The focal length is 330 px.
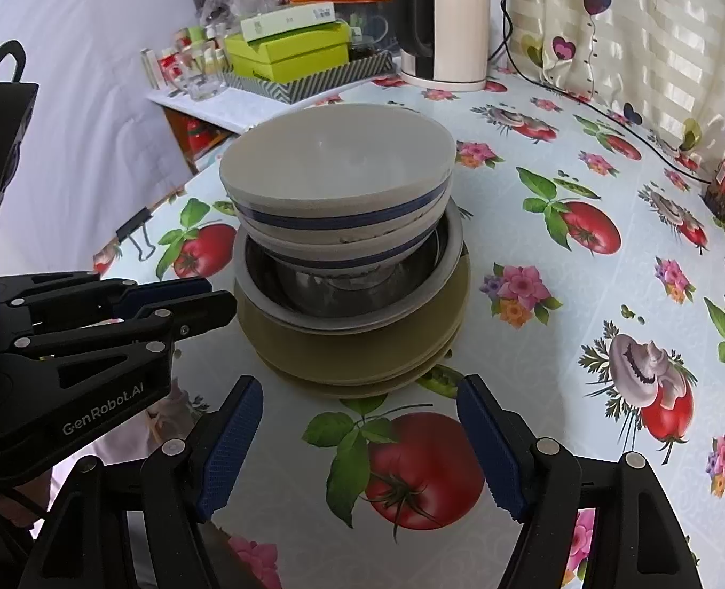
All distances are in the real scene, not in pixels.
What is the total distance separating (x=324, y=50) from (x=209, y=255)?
1.343 ft

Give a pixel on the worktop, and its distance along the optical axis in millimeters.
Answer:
(545, 384), 175 millimeters

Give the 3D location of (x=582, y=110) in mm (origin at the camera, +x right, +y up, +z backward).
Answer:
(374, 309, -397)

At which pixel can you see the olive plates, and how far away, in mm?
(359, 352), 167 mm

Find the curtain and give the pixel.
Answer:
[652,10]

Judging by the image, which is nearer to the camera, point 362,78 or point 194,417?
point 194,417

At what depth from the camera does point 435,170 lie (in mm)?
117

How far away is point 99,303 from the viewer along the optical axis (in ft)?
0.40

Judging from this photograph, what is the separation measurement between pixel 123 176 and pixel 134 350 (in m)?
1.10

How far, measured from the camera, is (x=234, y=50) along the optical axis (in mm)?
492

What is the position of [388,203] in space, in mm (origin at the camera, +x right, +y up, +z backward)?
(9, 31, -111)

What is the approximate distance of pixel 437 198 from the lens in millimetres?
127

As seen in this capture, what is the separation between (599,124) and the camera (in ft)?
1.22

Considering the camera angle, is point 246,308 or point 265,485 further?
point 246,308

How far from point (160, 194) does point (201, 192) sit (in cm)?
87.3

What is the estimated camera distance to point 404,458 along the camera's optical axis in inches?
6.37

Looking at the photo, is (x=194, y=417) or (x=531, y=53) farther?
(x=531, y=53)

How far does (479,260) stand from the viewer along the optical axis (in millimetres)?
232

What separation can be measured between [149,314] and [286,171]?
0.10m

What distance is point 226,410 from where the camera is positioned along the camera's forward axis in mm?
89
